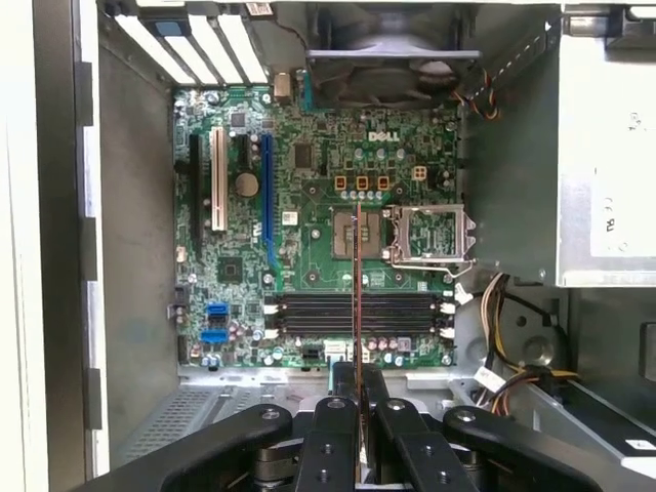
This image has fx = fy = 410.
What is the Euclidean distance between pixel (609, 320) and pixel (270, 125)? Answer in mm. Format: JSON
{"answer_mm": 317}
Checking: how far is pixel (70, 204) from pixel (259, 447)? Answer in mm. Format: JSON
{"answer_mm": 162}
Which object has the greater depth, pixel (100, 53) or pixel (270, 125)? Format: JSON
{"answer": "pixel (270, 125)"}
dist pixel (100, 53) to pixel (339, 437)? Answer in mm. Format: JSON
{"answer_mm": 265}
